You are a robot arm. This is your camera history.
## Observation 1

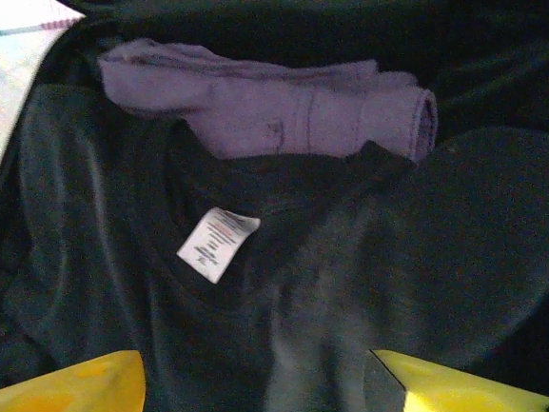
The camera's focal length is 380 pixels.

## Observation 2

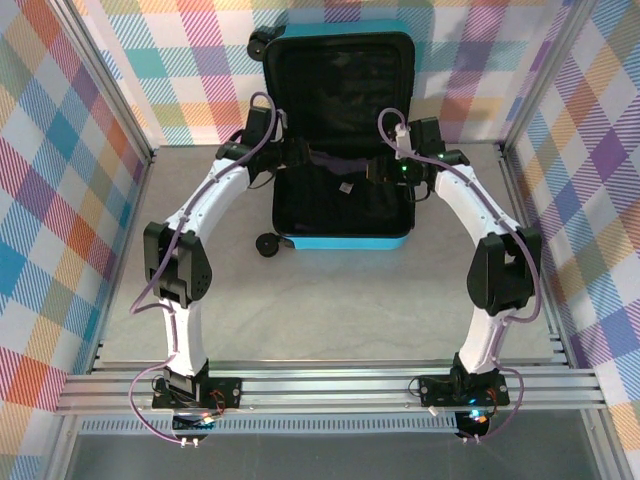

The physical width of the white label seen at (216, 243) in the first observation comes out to 4.1 centimetres.
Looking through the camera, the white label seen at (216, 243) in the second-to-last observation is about 22.2 centimetres away.
